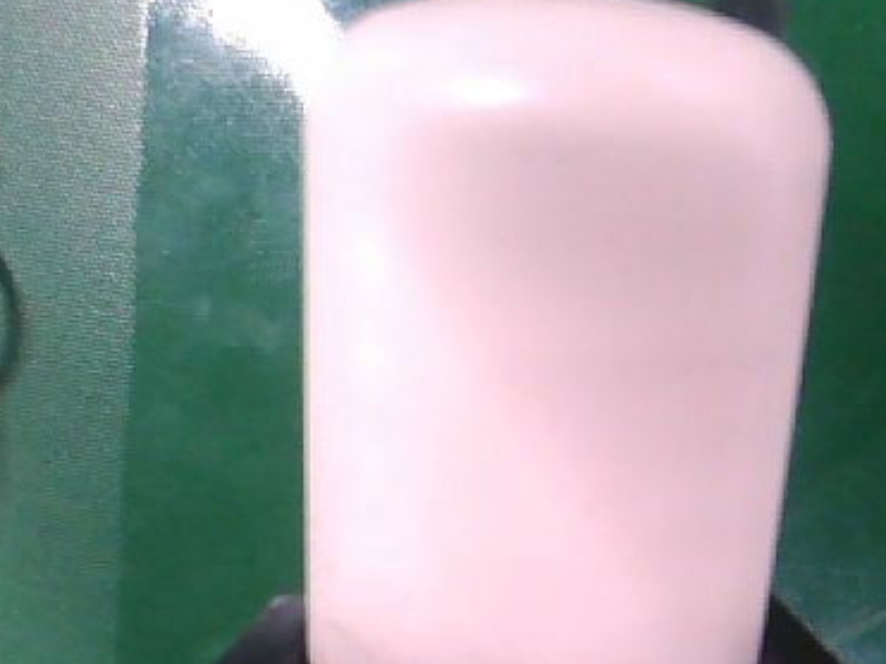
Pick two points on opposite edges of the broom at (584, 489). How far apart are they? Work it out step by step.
Actual size ≈ 3.9 cm
Edge pixels: (306, 489), (782, 489)
Size in the image = 782 - 306 = 476 px
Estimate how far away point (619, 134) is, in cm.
7.8
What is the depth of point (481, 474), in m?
0.086
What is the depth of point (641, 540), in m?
0.089
